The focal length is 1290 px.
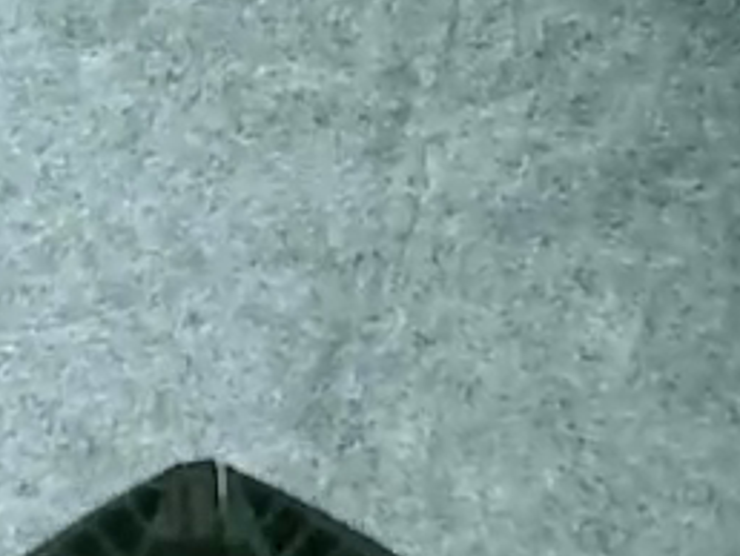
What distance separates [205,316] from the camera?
9.90 inches

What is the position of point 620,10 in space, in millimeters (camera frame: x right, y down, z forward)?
(45, -48, 234)

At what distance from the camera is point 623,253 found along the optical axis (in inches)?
9.40

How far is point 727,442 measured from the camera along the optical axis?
24.0 cm

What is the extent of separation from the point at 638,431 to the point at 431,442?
0.038 meters

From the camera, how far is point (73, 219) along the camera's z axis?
0.253 m

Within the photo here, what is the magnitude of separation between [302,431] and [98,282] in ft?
0.164

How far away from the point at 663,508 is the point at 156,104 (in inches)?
4.80

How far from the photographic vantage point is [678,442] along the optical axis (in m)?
0.241

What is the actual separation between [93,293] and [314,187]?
0.163 feet

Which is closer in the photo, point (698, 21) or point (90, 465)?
point (698, 21)

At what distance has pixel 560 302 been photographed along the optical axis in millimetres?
241

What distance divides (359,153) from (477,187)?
23mm

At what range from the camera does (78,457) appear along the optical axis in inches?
10.20

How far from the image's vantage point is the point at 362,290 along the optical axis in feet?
0.809

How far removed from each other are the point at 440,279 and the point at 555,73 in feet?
0.142

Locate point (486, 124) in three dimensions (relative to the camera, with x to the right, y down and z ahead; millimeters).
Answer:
(21, -28, 240)

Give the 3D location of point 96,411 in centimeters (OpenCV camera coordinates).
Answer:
(-5.5, 2.7, 25.7)

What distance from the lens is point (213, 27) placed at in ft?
0.802
